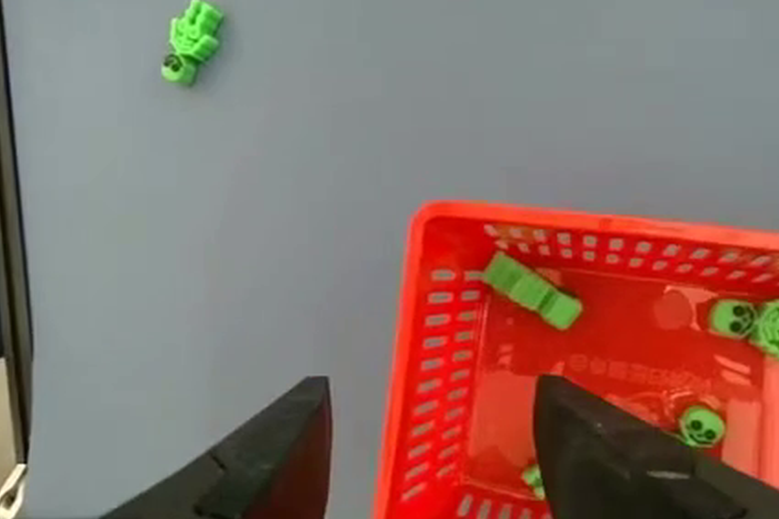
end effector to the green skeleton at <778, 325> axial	0.064 metres.
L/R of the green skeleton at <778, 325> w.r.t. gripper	Right.
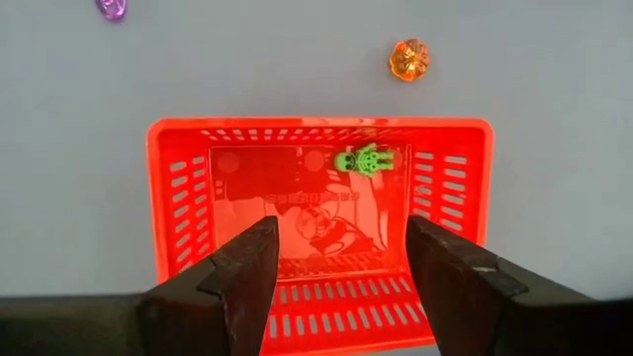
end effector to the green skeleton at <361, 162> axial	0.083 metres.
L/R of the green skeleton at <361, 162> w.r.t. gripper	Right.
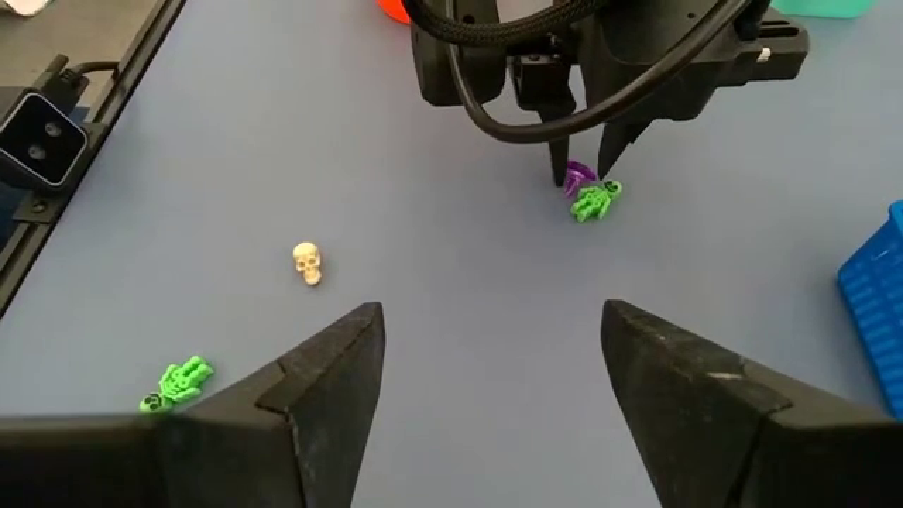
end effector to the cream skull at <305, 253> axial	0.145 metres.
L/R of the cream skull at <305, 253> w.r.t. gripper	Left.
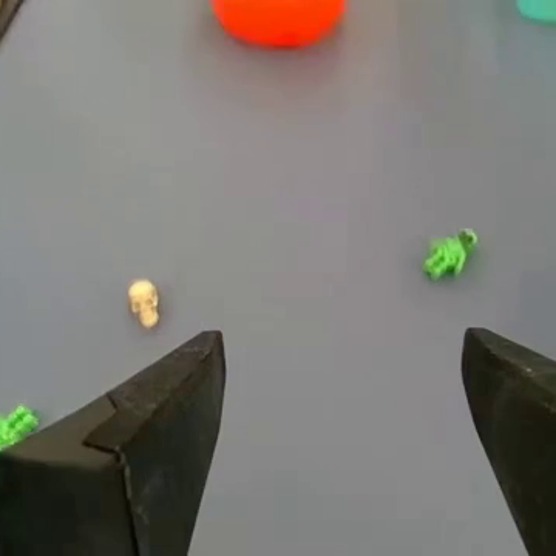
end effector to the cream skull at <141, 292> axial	0.144 metres.
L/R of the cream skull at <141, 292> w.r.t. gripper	Left.
